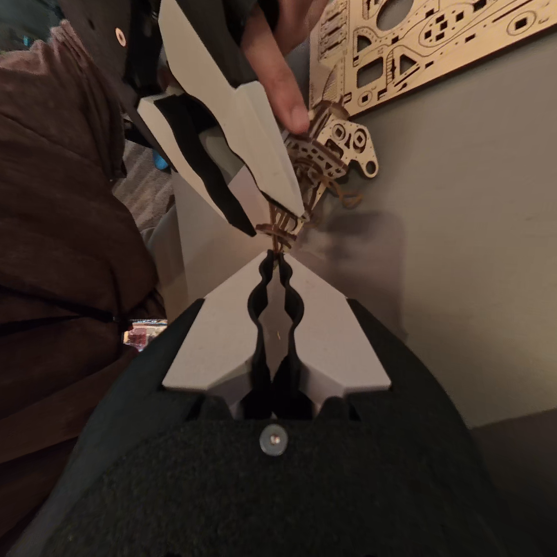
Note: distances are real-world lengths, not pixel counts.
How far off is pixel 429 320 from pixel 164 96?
202mm

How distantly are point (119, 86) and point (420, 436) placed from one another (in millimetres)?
214

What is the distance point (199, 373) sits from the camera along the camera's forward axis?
0.220 feet

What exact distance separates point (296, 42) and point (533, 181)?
0.458 feet

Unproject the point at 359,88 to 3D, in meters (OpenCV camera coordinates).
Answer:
(0.054, -0.126, 0.155)

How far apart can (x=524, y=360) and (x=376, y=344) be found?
0.09 m

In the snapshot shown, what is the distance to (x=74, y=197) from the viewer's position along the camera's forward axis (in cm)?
33.8

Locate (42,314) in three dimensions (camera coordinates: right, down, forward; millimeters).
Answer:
(-317, 49, 314)

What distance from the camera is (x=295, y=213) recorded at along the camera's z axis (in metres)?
0.13

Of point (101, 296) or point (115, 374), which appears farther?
point (101, 296)

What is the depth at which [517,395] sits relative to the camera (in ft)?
0.37

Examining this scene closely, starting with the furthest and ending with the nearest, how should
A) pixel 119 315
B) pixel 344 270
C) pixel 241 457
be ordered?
1. pixel 119 315
2. pixel 344 270
3. pixel 241 457

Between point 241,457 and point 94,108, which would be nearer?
point 241,457

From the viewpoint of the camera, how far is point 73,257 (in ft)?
1.14

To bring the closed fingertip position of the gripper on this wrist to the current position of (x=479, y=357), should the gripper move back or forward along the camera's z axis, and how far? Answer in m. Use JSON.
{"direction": "back", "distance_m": 0.031}

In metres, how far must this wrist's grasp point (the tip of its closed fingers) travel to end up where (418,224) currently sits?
0.09

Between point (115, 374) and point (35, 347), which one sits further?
point (115, 374)

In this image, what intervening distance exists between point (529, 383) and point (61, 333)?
0.48 meters

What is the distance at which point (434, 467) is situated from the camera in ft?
0.16

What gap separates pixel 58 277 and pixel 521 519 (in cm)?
49.1

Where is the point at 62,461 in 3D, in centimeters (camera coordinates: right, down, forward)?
(-25.3, 21.5, 27.4)

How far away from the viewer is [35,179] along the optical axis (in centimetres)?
30.2

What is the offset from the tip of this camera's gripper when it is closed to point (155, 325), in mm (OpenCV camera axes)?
(-236, 105, 297)

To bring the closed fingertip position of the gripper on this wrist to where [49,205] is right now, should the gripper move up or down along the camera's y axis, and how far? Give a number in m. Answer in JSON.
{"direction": "up", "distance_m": 0.083}

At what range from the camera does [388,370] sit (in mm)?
68

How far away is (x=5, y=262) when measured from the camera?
0.28 m

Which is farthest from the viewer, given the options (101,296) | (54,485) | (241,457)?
(101,296)
